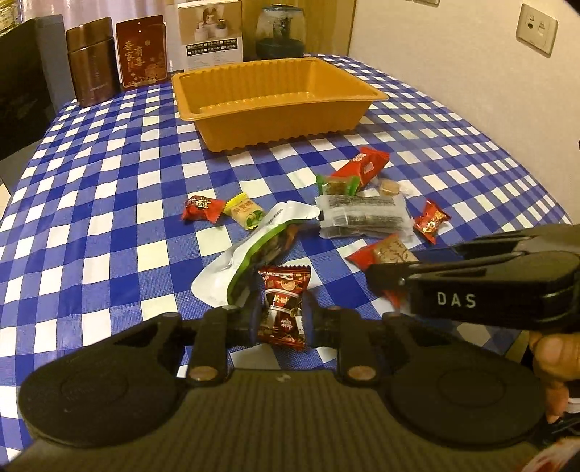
closest to cam between the white-and-green pouch located at (253, 251) and the orange tray located at (275, 105)?
[1] the white-and-green pouch [2] the orange tray
Answer: [1] the white-and-green pouch
Tell me the distance from the viewpoint to the point at (137, 211).
[1] 24.4 cm [2] 35.2 cm [3] 17.0 cm
Answer: [1] 24.4 cm
Between the orange tray located at (275, 105) and the long red packet located at (359, 167), what's the distance?
[1] 11.4 cm [2] 16.1 cm
Answer: [1] 11.4 cm
I'm trying to figure out how much farther back the point at (310, 131) is than the small red candy located at (431, 219). Any idea?
[1] 7.1 cm [2] 18.3 cm [3] 11.4 cm
Answer: [3] 11.4 cm
The dark red candy located at (285, 304) from the small red candy located at (431, 219), distance?
[1] 7.5 cm [2] 11.5 cm [3] 17.6 cm
Answer: [3] 17.6 cm
Need to know the nearer one: the point at (345, 255) or the dark red candy located at (285, 304).
[1] the dark red candy located at (285, 304) [2] the point at (345, 255)
Answer: [1] the dark red candy located at (285, 304)
the depth at the long red packet located at (359, 167)?
[1] 26.6 cm [2] 37.7 cm [3] 13.3 cm [4] 18.8 cm
Answer: [1] 26.6 cm
